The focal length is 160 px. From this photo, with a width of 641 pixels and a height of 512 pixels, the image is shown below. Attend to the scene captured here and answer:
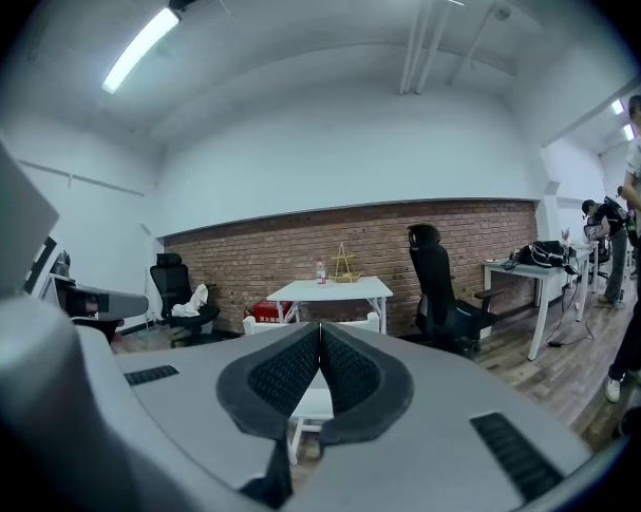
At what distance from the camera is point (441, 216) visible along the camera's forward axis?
133.7 centimetres

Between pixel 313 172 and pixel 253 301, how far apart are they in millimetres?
1492

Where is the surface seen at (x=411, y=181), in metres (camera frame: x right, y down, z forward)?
(0.829, -0.673, 1.252)

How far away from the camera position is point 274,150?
4.744 ft

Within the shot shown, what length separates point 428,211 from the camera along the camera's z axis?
1.360m

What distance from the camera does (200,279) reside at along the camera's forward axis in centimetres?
182.7

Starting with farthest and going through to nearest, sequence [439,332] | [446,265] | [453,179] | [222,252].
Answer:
[222,252], [453,179], [439,332], [446,265]

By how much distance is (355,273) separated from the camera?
4.784 ft

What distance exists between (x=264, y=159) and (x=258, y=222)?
67.5 cm

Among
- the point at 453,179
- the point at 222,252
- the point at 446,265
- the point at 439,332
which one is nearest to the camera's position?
the point at 446,265

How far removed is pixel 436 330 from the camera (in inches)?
36.01

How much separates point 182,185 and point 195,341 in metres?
2.041

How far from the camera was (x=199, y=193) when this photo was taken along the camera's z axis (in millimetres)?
1641

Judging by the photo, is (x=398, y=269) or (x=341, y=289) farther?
(x=398, y=269)

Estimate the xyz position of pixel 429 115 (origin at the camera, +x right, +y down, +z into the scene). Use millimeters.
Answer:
(1173, -1482, 1150)

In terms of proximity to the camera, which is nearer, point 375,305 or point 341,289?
point 341,289

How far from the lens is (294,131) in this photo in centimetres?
139.9

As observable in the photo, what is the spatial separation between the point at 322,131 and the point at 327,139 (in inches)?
4.92

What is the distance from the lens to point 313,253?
1.563 meters

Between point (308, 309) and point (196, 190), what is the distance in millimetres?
2002

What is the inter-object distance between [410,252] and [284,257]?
3.856 ft

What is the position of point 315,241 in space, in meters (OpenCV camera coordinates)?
(-0.052, -0.145, 1.556)

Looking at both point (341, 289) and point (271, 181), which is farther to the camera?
point (271, 181)
